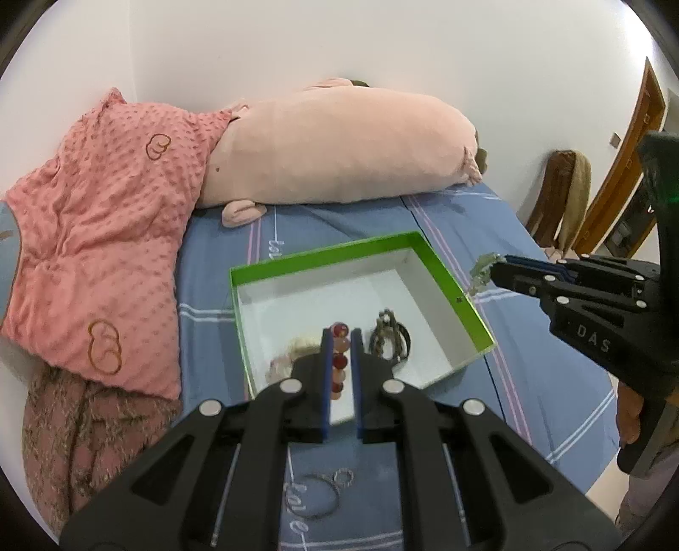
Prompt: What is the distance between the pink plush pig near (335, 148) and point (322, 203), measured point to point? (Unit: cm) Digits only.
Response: 11.2

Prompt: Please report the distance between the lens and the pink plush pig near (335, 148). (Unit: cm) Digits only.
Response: 43.1

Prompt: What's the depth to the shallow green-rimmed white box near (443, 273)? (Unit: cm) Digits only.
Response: 34.3

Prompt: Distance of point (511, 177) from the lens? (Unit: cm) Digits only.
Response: 86.9

